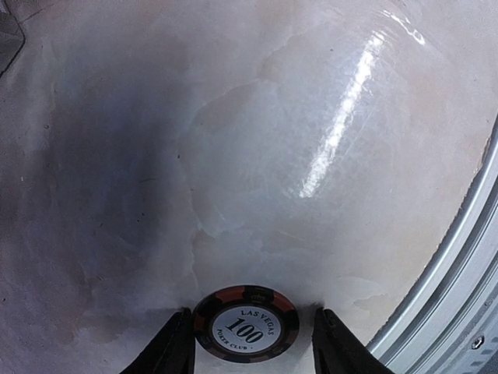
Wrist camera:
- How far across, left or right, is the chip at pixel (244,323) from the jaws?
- 0.3 centimeters left.
